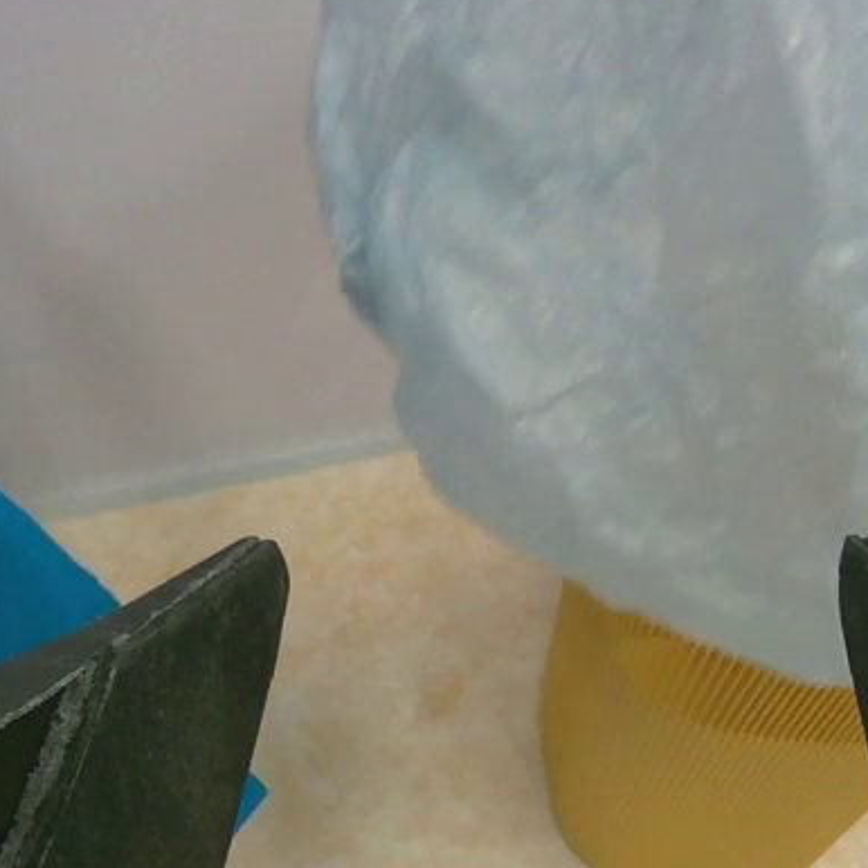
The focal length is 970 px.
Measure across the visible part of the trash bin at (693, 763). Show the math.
True size ≈ 20.2 cm
Edge pixels: (540, 709), (848, 828)
Size in pixels = √((848 − 540)² + (828 − 709)²) = 330 px
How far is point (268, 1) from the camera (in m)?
0.624
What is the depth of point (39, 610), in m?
0.260
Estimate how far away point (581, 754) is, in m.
0.586
